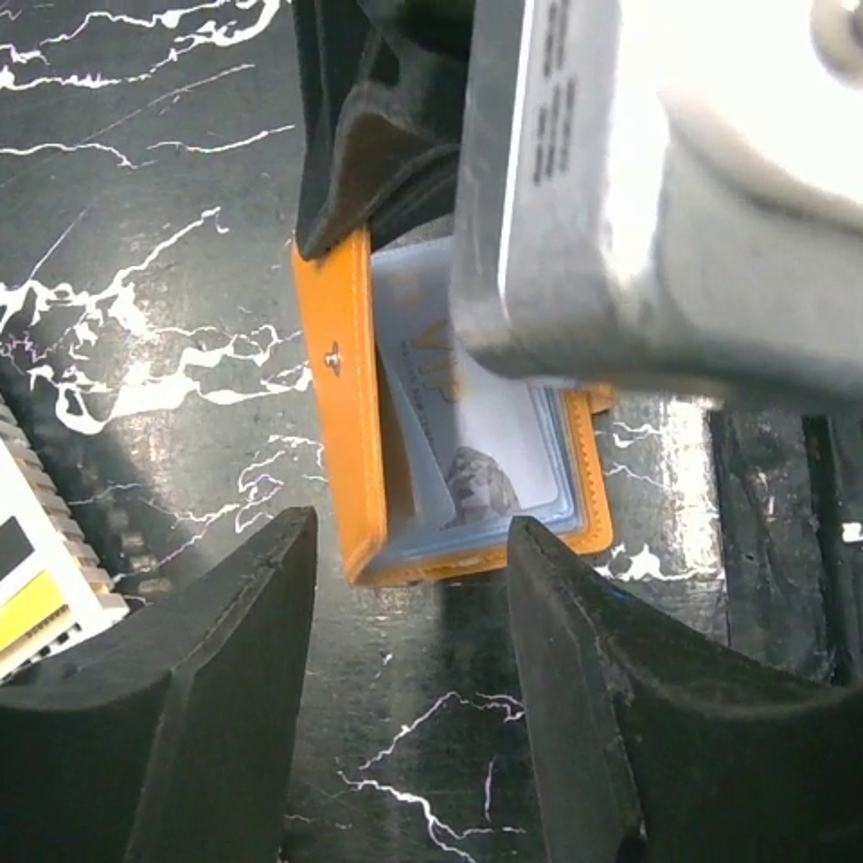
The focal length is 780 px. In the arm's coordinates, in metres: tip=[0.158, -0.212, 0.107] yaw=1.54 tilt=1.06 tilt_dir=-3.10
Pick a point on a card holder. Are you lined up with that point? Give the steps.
Card holder: at (367, 457)
Spot straight below the gripper: (445, 547)
Error right in the image ≈ -0.011 m
Error up in the image ≈ 0.018 m
Image right, in the arm's axes = (cos(yaw), sin(yaw)) = (cos(1.54), sin(1.54)) = (0.031, 1.000)
Image up, in the arm's axes = (-sin(yaw), cos(yaw)) = (-1.000, 0.031)
Move = error right × image right + error up × image up = -0.011 × (0.031, 1.000) + 0.018 × (-1.000, 0.031) = (-0.018, -0.010) m
Target = tip + move = (0.158, -0.212) + (-0.018, -0.010) = (0.140, -0.222) m
Distance to move = √((-0.018)² + (-0.010)²) = 0.021 m
Lined up (within 0.02 m)? 0.021 ≥ 0.02, so no
